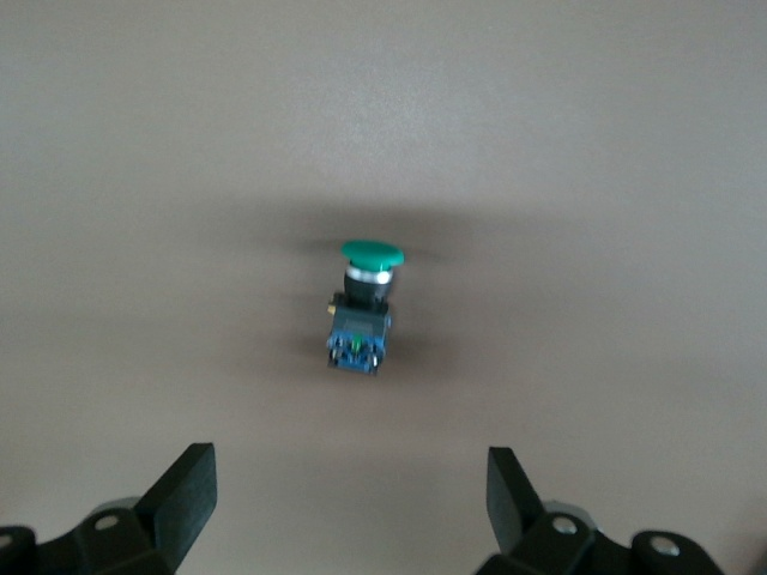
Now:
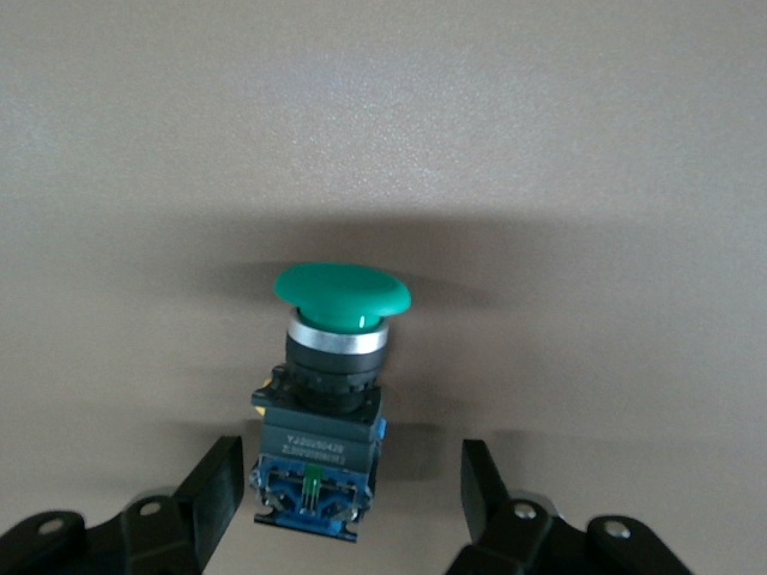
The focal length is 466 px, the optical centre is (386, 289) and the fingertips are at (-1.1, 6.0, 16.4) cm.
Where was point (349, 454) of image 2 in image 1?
[374, 329]
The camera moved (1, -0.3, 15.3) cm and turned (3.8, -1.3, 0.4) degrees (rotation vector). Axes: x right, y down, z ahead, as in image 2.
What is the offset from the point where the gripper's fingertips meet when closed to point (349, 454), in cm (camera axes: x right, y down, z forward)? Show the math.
In image 1: (374, 329)
Lens distortion: small
Corrected for the turn = (374, 329) rotated by (-3.8, 1.3, -0.4) degrees = (385, 360)
Disparity in y = 360 - 454 = -94 px
Pixels from centre = 360 - 289 = 71 px
Depth = (focal length · move down - pixels from centre · move ahead) / disparity = (466 · (-0.3) - 71 · 15.3) / (-94) = (-139.8 - 1086.3) / (-94) = -1226.1 / (-94) = 13.0 cm
Right of the camera = (x - centre x) · depth / focal length = (349 - 386) · 13.0 / 466 = -1.0 cm
Down from the camera = (y - centre y) · depth / focal length = (454 - 289) · 13.0 / 466 = 4.6 cm
From the fingertips = (right, down, depth) - fingertips = (-1.0, 4.6, 13.0) - (-1.1, 6.0, 16.4) = (0.1, -1.4, -3.4) cm
Is that point where the fingertips would close? maybe
